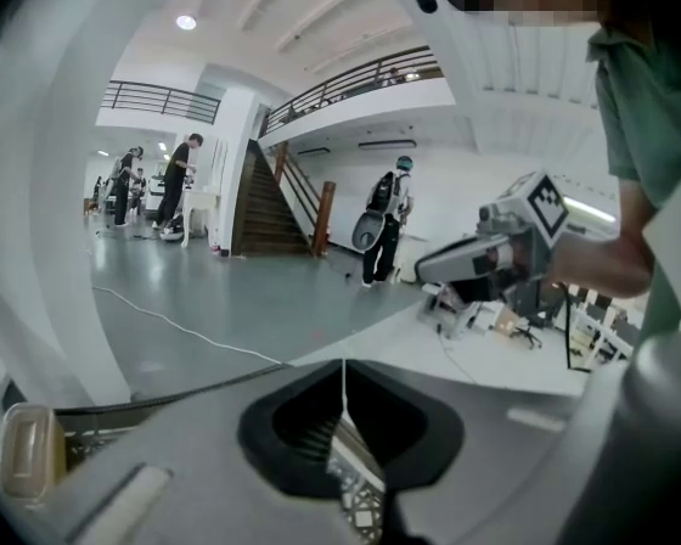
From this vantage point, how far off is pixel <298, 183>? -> 3.28 meters
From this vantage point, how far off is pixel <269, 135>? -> 4.00 meters
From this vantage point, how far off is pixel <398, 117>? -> 2.06 meters
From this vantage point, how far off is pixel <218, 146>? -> 2.24 meters
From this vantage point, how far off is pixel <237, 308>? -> 1.13 meters
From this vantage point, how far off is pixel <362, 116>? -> 2.21 meters
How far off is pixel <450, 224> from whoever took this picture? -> 2.72 meters
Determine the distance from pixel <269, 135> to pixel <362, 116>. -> 3.14 meters
